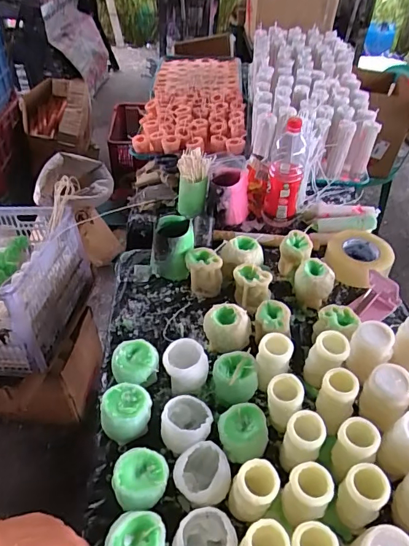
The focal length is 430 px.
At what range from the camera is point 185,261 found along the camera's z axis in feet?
2.814

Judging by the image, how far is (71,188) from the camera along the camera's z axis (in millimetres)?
1190

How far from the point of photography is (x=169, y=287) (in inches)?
34.97

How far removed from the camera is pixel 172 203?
108.0cm

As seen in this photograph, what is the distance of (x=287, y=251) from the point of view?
0.890 meters

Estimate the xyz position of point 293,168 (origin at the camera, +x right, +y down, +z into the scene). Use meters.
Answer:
(0.202, -0.239, 0.991)

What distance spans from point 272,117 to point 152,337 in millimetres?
677

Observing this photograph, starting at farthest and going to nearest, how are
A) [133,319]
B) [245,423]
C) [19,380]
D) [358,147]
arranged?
[358,147]
[19,380]
[133,319]
[245,423]

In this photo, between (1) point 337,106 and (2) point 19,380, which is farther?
(1) point 337,106

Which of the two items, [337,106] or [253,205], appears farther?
[337,106]

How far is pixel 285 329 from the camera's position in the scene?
0.745 metres

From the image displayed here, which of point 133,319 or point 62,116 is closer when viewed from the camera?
point 133,319

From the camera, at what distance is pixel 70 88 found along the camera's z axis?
6.314 feet

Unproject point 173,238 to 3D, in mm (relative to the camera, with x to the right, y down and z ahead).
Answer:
(-60, -67, 834)

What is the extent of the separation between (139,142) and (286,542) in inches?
41.09

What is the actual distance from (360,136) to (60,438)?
122.1 centimetres

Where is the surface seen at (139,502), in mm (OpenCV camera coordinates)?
(-82, 288, 547)

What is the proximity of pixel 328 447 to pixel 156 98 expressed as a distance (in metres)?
1.214

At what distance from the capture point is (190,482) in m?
0.575

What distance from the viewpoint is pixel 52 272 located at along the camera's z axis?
41.70 inches

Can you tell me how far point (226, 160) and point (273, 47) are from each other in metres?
0.783

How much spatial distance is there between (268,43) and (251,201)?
883 mm

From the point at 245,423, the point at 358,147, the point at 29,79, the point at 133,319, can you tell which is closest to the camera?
the point at 245,423
